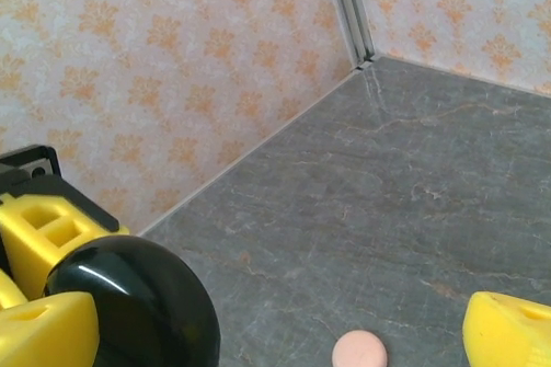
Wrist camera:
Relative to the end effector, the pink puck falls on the right.
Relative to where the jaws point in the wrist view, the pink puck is 25.9 centimetres down.
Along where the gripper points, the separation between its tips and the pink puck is 18.9 centimetres.
